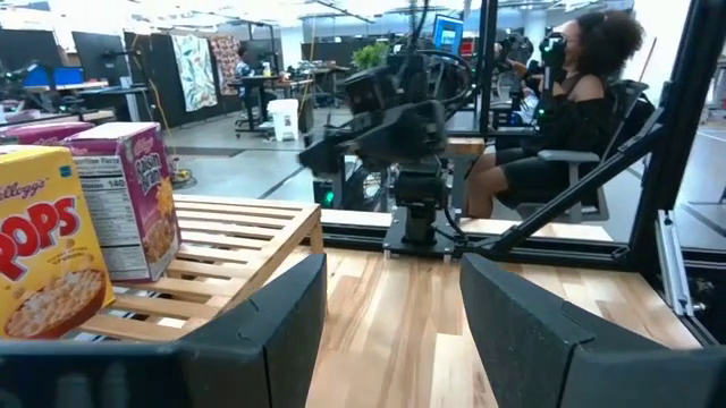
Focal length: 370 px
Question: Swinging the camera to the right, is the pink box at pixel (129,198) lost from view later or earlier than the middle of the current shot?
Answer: earlier

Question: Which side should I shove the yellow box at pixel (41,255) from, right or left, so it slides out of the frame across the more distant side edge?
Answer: left

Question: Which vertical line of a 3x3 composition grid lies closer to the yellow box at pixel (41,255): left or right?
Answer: left

